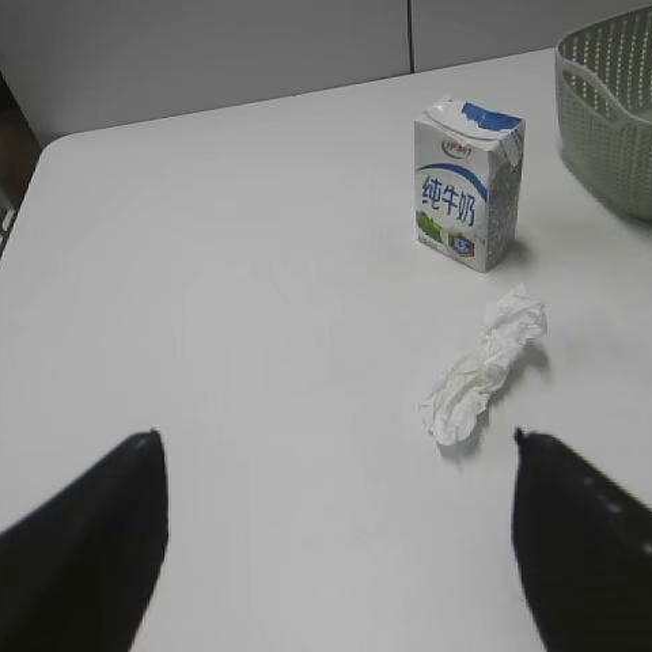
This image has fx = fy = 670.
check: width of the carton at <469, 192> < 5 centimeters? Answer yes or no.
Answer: No.
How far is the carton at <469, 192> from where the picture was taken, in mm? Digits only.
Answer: 427
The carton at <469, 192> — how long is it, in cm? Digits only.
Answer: 10.9
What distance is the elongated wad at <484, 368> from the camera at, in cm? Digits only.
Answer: 38.8
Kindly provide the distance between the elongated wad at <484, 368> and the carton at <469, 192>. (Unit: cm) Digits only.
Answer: 11.6
